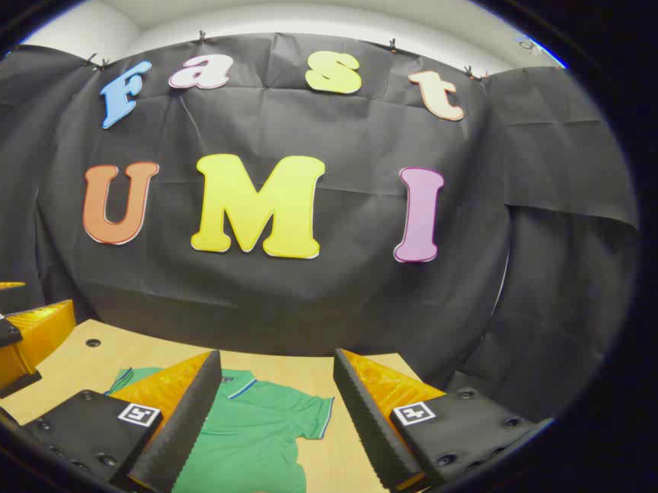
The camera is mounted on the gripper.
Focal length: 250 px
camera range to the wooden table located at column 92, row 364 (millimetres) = 328
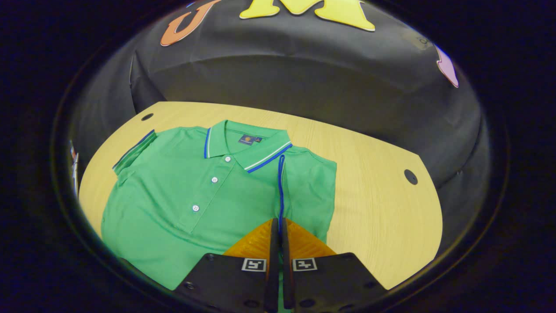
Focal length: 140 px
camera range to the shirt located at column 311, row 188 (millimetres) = 196
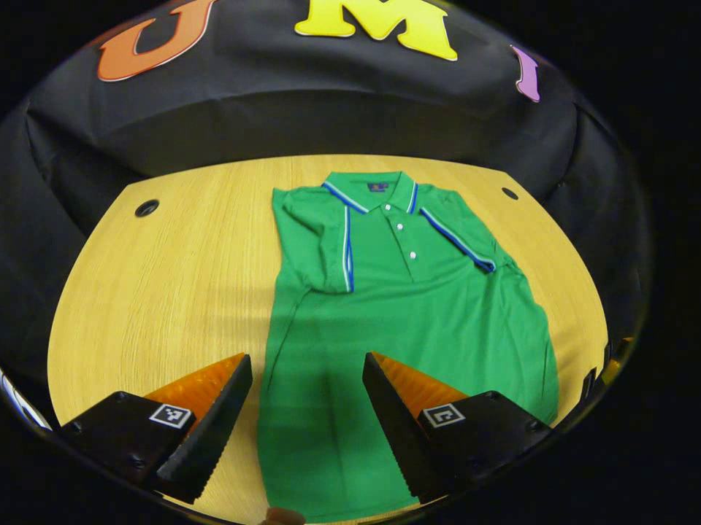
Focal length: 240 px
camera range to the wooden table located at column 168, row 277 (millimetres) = 222
